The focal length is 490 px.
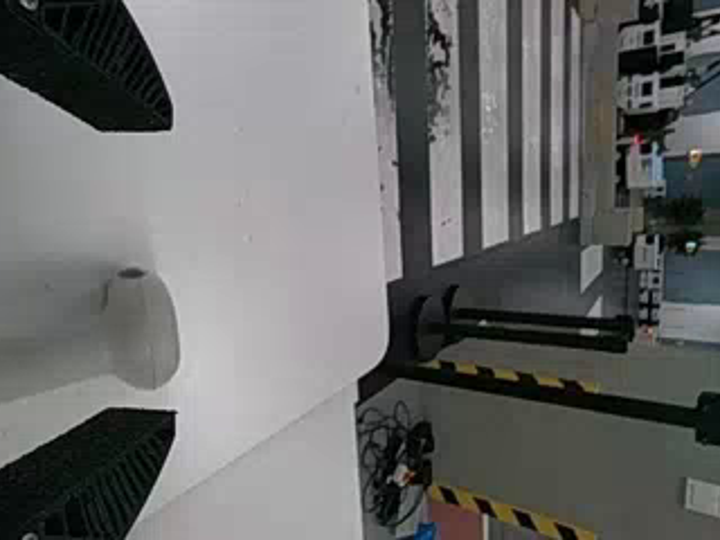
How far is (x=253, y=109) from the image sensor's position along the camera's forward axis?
0.412 meters

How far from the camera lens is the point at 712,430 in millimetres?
1113

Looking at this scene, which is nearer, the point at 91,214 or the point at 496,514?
the point at 91,214

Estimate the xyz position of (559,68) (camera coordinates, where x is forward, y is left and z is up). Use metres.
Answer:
(4.687, -1.921, 1.947)

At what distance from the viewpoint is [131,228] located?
325 mm

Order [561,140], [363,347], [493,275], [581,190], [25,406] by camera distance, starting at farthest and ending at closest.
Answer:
[581,190] → [561,140] → [493,275] → [363,347] → [25,406]

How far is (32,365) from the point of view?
277 millimetres

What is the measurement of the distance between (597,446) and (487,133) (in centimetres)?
192.3

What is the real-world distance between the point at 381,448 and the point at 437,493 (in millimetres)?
596

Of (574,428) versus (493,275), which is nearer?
(574,428)

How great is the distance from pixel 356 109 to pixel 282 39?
12.4 centimetres

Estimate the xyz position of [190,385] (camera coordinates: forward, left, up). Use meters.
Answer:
(0.369, 0.129, -0.088)

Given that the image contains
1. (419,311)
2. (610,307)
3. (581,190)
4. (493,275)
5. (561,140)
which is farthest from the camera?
(610,307)

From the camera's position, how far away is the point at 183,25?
0.351m

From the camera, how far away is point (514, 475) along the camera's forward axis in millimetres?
2228

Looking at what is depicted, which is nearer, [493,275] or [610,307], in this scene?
[493,275]

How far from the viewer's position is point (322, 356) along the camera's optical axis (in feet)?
1.660

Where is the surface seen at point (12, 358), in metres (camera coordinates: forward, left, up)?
(0.268, 0.193, -0.049)

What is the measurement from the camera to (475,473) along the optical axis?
232.9cm

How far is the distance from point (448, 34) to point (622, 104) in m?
6.593

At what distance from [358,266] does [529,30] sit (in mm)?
3966

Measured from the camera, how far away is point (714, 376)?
2125 millimetres

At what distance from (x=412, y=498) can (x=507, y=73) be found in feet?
9.034
